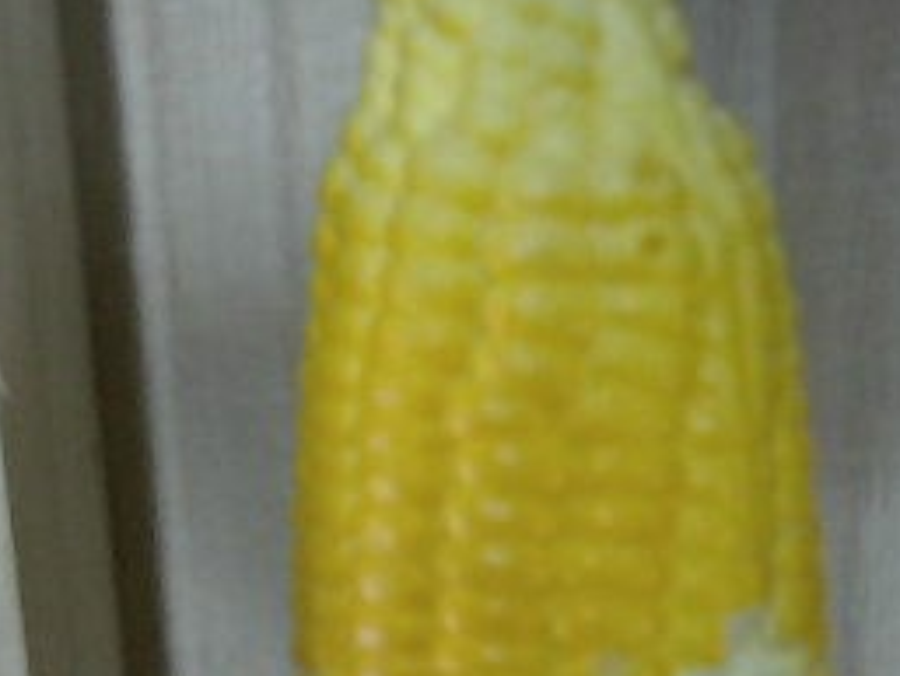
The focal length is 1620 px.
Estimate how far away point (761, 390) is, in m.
0.128
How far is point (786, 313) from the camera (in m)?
0.133
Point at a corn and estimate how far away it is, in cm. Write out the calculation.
Location: (562, 541)
Opposite edges: (300, 480), (808, 458)
Size in pixels = √((808 - 300)² + (480 - 458)²) = 508 px
Actual size ≈ 4.1 cm
Depth = focal length · actual size / size in pixels = 1620 · 4.1 / 508 = 13.1 cm
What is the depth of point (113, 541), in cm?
17.9
